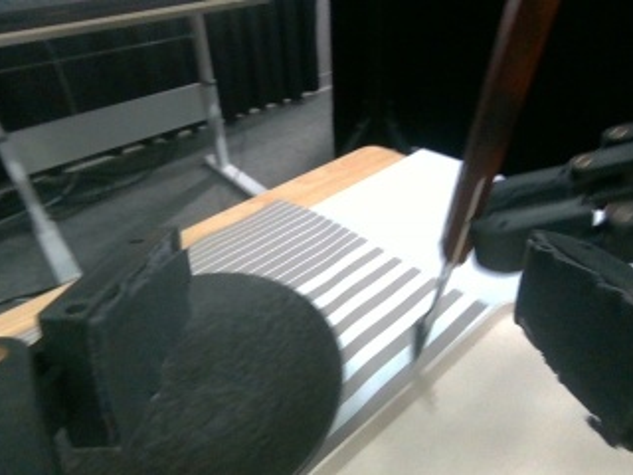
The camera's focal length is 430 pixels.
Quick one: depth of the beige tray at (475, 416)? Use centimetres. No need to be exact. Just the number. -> 29
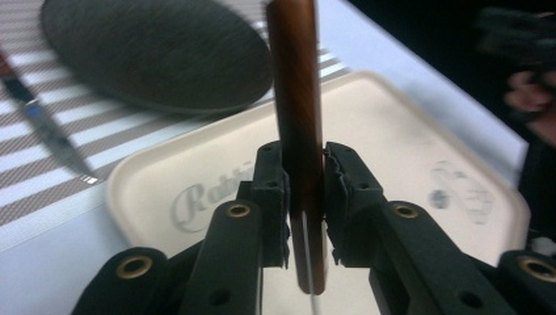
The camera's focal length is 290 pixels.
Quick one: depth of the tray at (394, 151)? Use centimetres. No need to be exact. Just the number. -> 33
